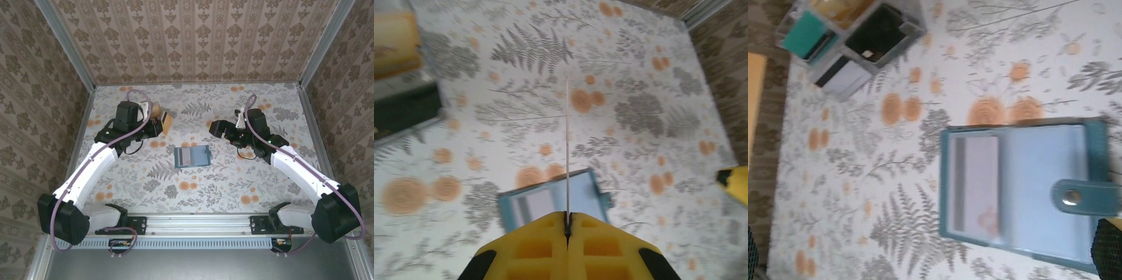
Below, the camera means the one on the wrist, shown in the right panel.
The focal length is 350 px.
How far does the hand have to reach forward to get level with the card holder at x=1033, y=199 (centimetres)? About 14.1cm, forward only.
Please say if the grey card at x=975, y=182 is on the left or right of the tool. right
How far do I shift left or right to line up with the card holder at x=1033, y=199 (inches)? 3.4in right to line up with the card holder at x=1033, y=199.
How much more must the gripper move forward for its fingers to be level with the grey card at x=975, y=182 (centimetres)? 18.2cm ahead.
